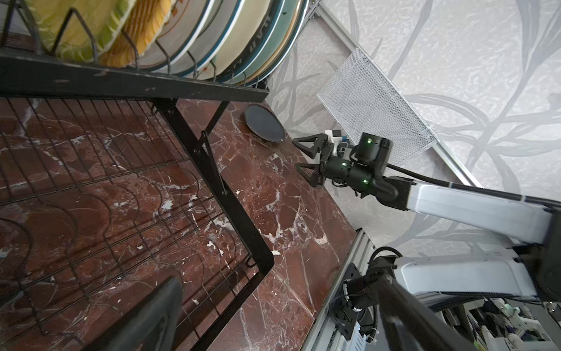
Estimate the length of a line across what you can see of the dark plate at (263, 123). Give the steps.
True size: about 16.9 cm
Opposite edges: (246, 109), (283, 139)
Apparent size = sqrt((283 - 246)^2 + (139 - 109)^2) = 48 px
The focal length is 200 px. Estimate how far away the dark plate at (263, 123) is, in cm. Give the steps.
Distance = focal length * true size / apparent size = 200 * 16.9 / 48 = 70.4 cm
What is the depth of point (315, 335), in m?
0.403
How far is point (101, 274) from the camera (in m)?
0.250
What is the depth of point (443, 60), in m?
0.574
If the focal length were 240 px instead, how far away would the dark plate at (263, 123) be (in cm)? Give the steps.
Distance = focal length * true size / apparent size = 240 * 16.9 / 48 = 84.5 cm
